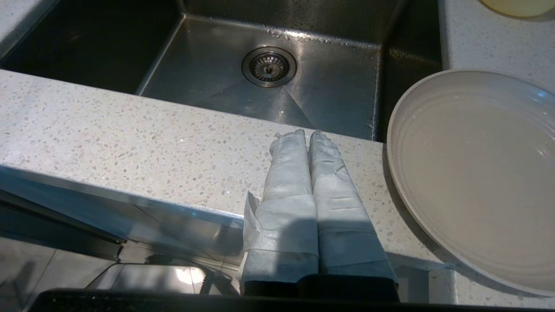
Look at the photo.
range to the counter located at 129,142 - 26.4 centimetres.
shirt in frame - Nope.
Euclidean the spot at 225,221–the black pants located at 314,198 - Not in view.
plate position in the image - 477,173
